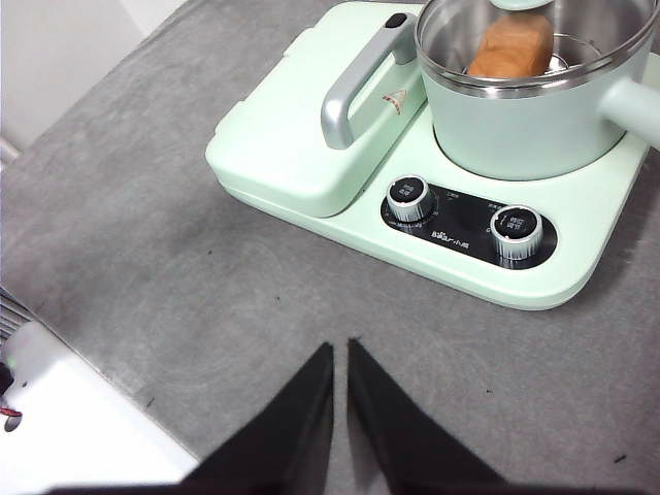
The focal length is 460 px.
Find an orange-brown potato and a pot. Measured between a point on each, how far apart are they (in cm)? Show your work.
Orange-brown potato: pixel (508, 45), depth ≈ 31.9 cm
Pot: pixel (536, 114), depth ≈ 30.2 cm
Offset across the image ≈ 5.3 cm
Depth offset = 31.9 - 30.2 = 1.7 cm
Straight-line distance = √(offset across the image² + depth offset²) = √(5.3² + 1.7²) = 5.6 cm
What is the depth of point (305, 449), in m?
0.078
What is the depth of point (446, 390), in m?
0.340
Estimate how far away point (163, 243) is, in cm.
53.0
